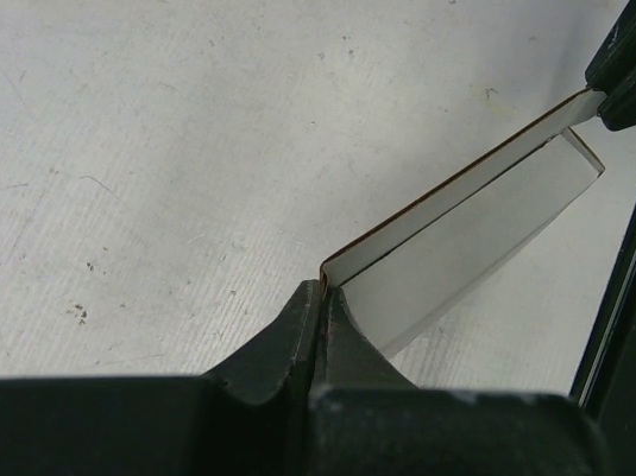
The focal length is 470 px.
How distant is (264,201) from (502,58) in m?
0.167

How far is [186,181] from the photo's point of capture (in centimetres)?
26.5

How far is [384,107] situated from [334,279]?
0.521 ft

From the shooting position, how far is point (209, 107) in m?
0.271

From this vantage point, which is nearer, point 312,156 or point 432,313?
point 432,313

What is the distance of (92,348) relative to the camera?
0.253m

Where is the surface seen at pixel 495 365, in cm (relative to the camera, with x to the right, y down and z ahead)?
(9.8, 7.1, 25.4)

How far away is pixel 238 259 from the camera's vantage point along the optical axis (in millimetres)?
260

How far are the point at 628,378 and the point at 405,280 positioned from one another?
188mm

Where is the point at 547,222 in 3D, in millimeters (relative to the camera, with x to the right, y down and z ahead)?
(88, -6, 175)

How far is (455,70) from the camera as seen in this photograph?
27.6 cm

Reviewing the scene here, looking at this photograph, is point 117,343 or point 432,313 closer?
point 432,313

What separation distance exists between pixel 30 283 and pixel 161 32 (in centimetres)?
15.9

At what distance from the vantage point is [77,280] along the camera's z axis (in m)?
0.257

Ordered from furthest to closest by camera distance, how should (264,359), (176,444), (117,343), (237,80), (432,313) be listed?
(237,80)
(117,343)
(432,313)
(264,359)
(176,444)

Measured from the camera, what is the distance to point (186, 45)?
276mm

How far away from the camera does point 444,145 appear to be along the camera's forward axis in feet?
0.886

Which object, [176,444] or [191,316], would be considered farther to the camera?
[191,316]

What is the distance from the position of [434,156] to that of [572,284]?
0.108 metres

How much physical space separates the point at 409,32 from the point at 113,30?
0.174m

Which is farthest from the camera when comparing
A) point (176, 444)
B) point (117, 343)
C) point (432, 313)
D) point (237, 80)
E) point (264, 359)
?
point (237, 80)

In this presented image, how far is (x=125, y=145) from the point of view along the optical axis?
0.878 ft

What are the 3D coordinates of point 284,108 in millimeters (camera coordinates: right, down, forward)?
(-19, -75, 271)
